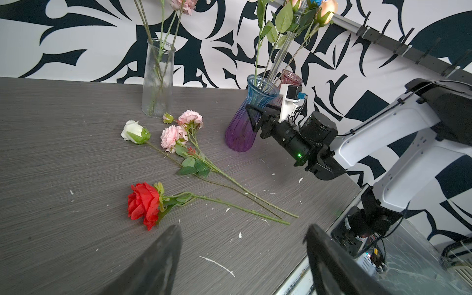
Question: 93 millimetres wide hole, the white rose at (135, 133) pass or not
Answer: yes

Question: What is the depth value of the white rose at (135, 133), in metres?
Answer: Roughly 0.41 metres from the viewpoint.

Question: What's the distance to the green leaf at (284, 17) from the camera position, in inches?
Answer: It's roughly 15 inches from the lens.

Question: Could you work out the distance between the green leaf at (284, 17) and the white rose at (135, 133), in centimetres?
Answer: approx 44 centimetres

